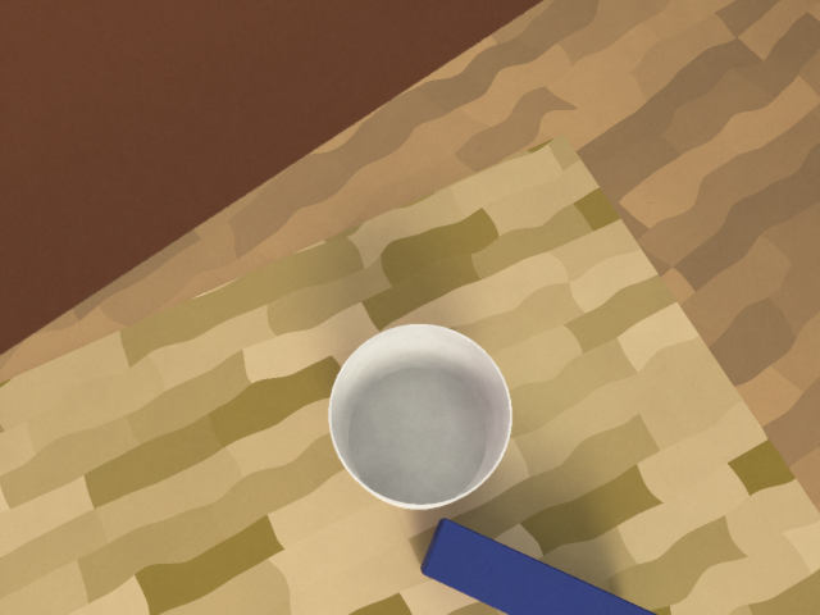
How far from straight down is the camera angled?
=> Around 19°
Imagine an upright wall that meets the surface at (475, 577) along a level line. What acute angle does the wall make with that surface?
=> Around 90°
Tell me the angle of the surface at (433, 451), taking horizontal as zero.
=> Around 0°
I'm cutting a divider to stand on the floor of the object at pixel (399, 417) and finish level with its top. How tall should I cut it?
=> Around 3.3in
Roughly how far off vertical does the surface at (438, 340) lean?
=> Around 1°
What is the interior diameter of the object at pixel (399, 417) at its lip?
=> Around 3.5in
